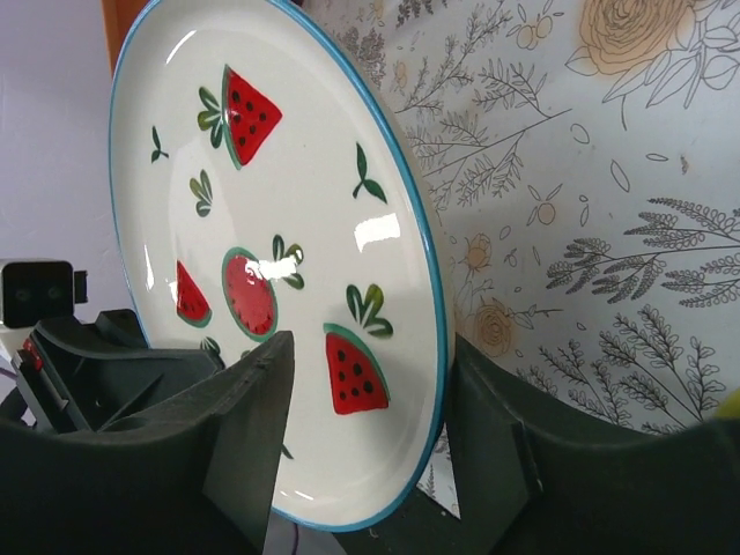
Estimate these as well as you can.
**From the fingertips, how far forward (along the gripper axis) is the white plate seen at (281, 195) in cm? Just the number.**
4.7

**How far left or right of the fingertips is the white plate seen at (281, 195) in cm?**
3.1 left

